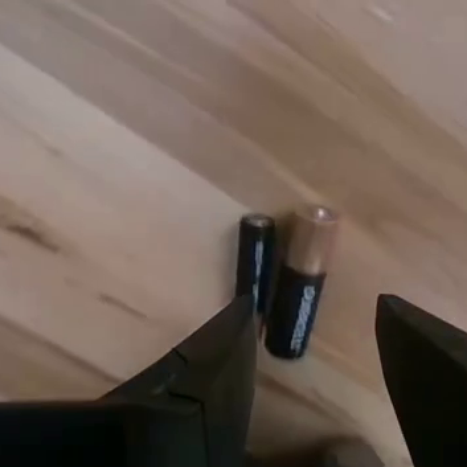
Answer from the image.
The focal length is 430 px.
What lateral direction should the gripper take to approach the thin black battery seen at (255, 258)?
left
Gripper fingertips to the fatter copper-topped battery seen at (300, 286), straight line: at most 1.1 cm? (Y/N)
N
